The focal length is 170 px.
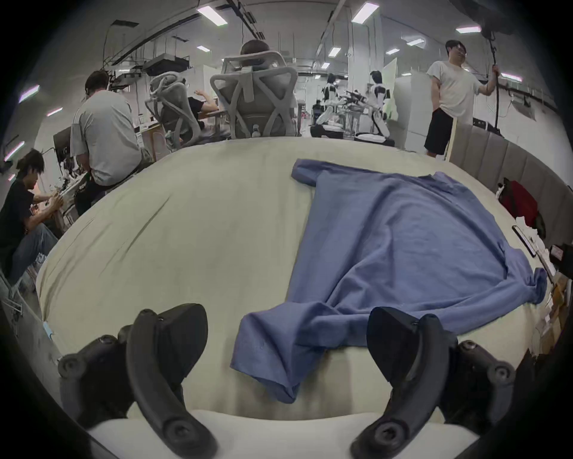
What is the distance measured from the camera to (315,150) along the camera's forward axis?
62.1 centimetres

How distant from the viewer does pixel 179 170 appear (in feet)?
1.66

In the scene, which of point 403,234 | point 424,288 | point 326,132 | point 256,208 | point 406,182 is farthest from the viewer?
point 326,132

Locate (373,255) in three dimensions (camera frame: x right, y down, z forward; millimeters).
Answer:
(101, 29, 181)

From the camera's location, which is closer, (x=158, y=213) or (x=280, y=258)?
(x=280, y=258)

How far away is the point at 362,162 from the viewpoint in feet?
1.68

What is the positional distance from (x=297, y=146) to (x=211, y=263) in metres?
0.65

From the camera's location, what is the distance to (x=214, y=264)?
0.618 ft

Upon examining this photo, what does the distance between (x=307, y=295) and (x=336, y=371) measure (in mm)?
76

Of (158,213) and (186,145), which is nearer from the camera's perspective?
(158,213)

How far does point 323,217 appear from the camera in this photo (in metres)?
0.24

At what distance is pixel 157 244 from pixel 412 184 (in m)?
0.56

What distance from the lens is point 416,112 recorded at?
1.87 meters

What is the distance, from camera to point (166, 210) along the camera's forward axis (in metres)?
0.29

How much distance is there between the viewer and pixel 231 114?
921mm

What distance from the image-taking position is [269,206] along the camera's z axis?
0.29 meters

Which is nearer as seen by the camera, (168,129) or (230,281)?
(230,281)

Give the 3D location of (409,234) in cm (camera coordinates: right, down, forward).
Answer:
(18.8, 0.6, 21.7)

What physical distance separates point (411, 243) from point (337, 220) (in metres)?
0.12

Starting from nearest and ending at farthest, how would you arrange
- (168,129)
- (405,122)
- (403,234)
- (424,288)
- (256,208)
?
(424,288) → (403,234) → (256,208) → (168,129) → (405,122)

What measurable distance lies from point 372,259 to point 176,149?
1.62 meters

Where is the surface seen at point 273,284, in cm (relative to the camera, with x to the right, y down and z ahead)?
(-1.4, 5.6, 16.9)

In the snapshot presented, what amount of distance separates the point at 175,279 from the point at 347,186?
1.070ft
